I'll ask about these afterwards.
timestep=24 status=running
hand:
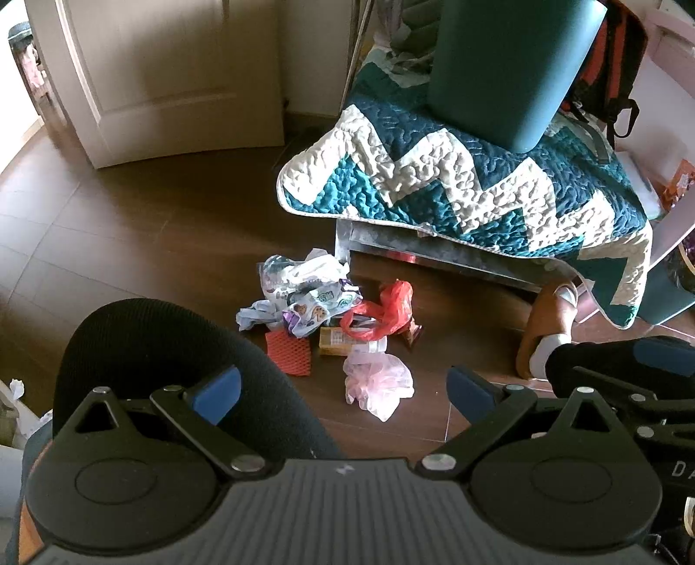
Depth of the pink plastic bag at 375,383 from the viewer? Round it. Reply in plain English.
58 cm, roughly.

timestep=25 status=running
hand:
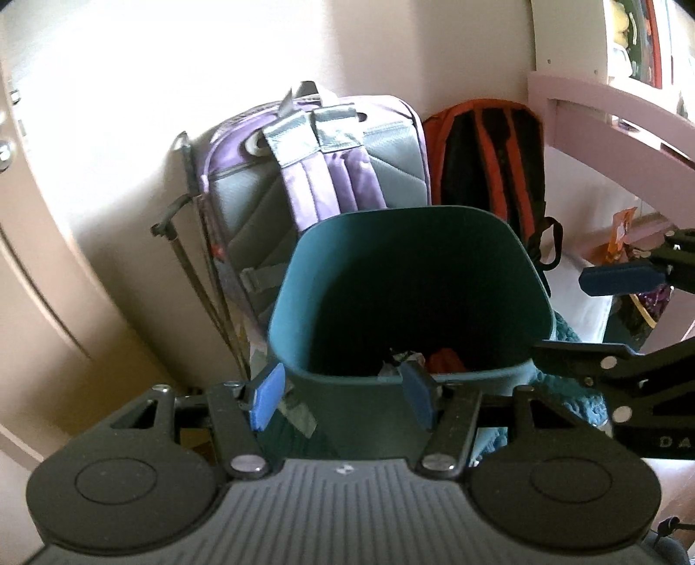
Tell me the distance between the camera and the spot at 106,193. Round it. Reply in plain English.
About 48 cm from the camera.

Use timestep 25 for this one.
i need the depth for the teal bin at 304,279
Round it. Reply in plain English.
Somewhere near 34 cm.

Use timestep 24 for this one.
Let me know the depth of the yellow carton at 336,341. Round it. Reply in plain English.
64 cm from the camera.

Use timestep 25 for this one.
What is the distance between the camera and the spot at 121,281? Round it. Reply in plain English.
Roughly 60 cm.

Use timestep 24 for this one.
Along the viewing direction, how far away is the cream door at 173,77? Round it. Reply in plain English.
Around 71 cm.

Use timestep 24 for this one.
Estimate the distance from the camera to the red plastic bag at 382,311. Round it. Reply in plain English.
That's 69 cm.

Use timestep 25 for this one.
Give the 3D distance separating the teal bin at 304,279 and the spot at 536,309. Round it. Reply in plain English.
~23 cm

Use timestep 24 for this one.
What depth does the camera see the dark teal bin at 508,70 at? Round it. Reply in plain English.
It's roughly 33 cm from the lens.

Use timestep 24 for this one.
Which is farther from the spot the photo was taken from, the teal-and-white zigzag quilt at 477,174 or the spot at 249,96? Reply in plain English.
Farther: the spot at 249,96

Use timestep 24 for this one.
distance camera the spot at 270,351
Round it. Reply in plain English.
It's about 63 cm away.

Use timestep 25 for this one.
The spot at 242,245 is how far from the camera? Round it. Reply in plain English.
About 41 cm.

